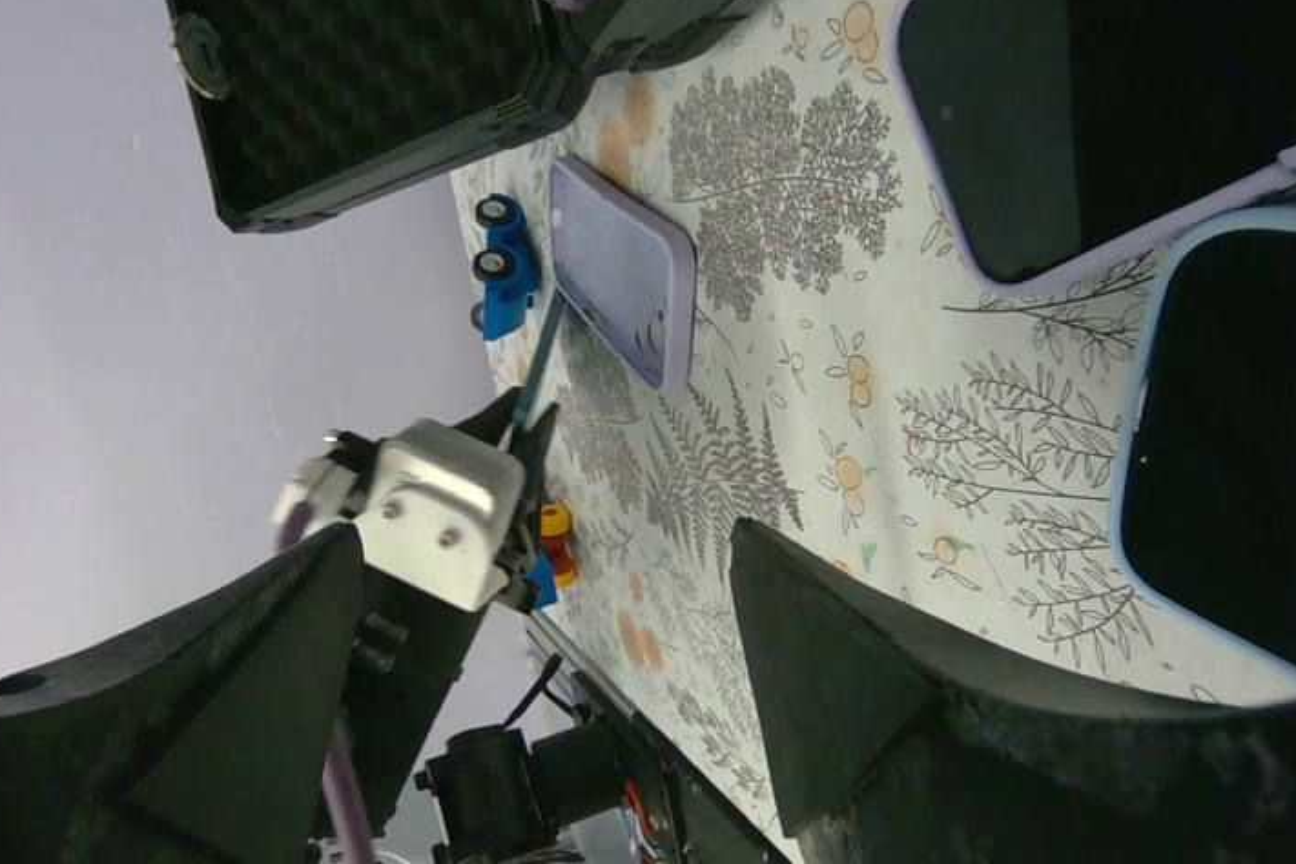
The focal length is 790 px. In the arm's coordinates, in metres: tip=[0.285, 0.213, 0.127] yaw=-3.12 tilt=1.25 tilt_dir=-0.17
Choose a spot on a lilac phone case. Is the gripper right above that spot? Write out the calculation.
Lilac phone case: at (1278, 175)
Going straight down, the gripper lands at: (1047, 402)
Error right in the picture ~ 0.023 m
Error up in the picture ~ 0.063 m
Picture right, in the arm's axes = (cos(yaw), sin(yaw)) = (cos(-3.12), sin(-3.12)) = (-1.000, -0.022)
Picture up, in the arm's axes = (-sin(yaw), cos(yaw)) = (0.022, -1.000)
Move = error right * picture right + error up * picture up = 0.023 * (-1.000, -0.022) + 0.063 * (0.022, -1.000) = (-0.022, -0.064) m
New position = tip + move = (0.285, 0.213) + (-0.022, -0.064) = (0.263, 0.149) m
Distance to move = sqrt((-0.022)**2 + (-0.064)**2) = 0.068 m
Lined up (within 0.02 m)? 0.068 >= 0.02, so no
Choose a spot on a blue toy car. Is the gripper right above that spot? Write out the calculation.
Blue toy car: at (505, 270)
Going straight down, the gripper lands at: (1047, 402)
Error right in the picture ~ -0.341 m
Error up in the picture ~ -0.132 m, ignoring height (the point only appears above the landing spot because of the viewpoint)
Picture right, in the arm's axes = (cos(yaw), sin(yaw)) = (cos(-3.12), sin(-3.12)) = (-1.000, -0.022)
Picture up, in the arm's axes = (-sin(yaw), cos(yaw)) = (0.022, -1.000)
Move = error right * picture right + error up * picture up = -0.341 * (-1.000, -0.022) + (-0.132) * (0.022, -1.000) = (0.338, 0.140) m
New position = tip + move = (0.285, 0.213) + (0.338, 0.140) = (0.623, 0.353) m
Distance to move = sqrt(0.338**2 + 0.140**2) = 0.366 m
Lined up (within 0.02 m)? 0.366 >= 0.02, so no
